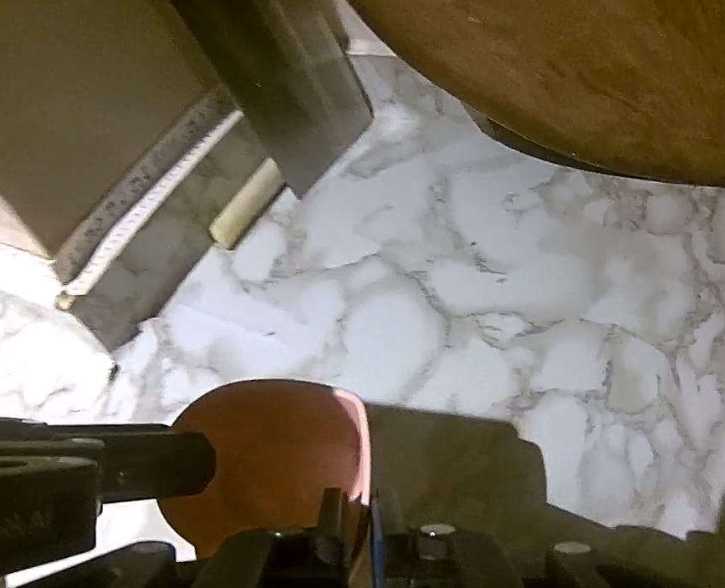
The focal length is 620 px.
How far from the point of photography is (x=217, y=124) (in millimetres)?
403

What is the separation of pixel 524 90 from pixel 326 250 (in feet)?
0.495

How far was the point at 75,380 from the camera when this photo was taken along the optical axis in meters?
0.373

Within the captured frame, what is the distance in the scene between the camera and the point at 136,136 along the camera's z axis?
36.0 cm

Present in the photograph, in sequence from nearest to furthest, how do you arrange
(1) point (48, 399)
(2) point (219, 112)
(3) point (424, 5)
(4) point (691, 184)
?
1. (3) point (424, 5)
2. (4) point (691, 184)
3. (1) point (48, 399)
4. (2) point (219, 112)

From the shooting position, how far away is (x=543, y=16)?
278 millimetres

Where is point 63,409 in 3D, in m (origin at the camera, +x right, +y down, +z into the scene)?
(-0.191, 0.070, 0.360)

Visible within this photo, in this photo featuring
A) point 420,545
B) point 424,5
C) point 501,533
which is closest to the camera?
point 420,545

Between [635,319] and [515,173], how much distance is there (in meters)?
0.130

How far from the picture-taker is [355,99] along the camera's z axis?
1.429ft

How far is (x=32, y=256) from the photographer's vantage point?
0.349m

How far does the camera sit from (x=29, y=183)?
12.06 inches

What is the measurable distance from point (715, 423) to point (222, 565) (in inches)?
9.51

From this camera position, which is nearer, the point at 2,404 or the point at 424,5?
the point at 424,5

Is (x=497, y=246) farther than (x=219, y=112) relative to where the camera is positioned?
No

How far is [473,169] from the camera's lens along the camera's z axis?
1.276ft

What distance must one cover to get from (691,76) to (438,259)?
0.174 meters

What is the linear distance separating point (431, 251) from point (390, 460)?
12.8 centimetres

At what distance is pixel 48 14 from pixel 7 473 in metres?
0.283

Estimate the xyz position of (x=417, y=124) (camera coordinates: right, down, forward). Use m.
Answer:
(0.039, -0.121, 0.435)

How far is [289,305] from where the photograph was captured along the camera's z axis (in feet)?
1.179

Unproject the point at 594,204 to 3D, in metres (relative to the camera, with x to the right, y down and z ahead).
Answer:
(0.135, -0.054, 0.345)
